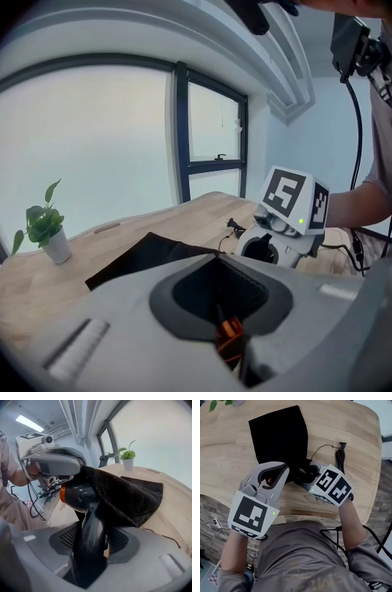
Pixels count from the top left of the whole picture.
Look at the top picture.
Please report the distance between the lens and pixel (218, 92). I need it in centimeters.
Around 89.8cm
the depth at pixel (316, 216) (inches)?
Around 3.2in
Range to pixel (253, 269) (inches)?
Around 2.6in
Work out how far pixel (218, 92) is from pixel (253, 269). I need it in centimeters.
Around 137.4cm
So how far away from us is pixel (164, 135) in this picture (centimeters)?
Around 82.3cm
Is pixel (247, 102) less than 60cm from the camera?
No
